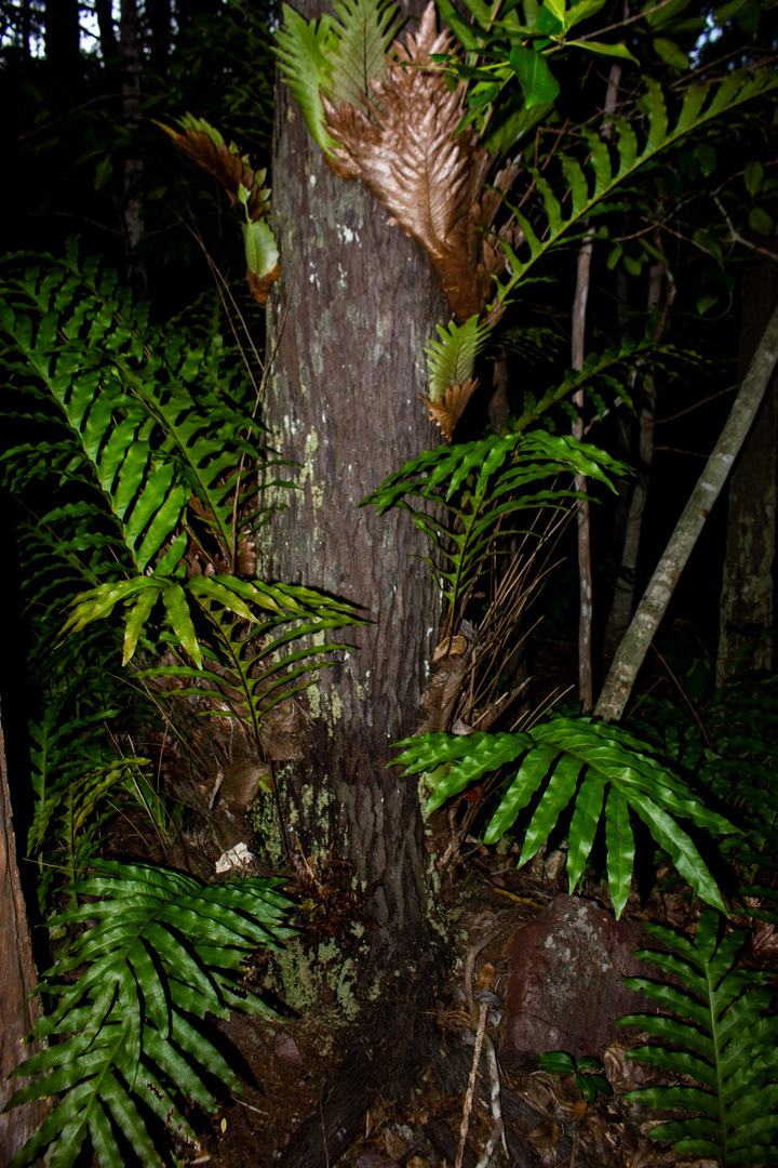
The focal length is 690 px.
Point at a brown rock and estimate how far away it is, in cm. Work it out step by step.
Pixel: (572, 981)
Edge pixels: (523, 1069), (611, 914)
Apparent size = √((611 - 523)² + (1069 - 914)²) = 178 px
True size ≈ 41.8 cm
Distance from the camera = focal length · true size / apparent size = 690 · 41.8 / 178 = 162.0 cm
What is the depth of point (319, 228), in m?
1.431
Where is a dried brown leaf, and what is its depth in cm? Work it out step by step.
Pixel: (224, 169)
Edge pixels: (159, 121), (268, 206)
Apparent size = √((268 - 159)² + (206 - 121)²) = 138 px
True size ≈ 29.9 cm
Distance from the camera = focal length · true size / apparent size = 690 · 29.9 / 138 = 149.5 cm
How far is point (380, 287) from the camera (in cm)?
143.0
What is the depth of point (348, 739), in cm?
154.2
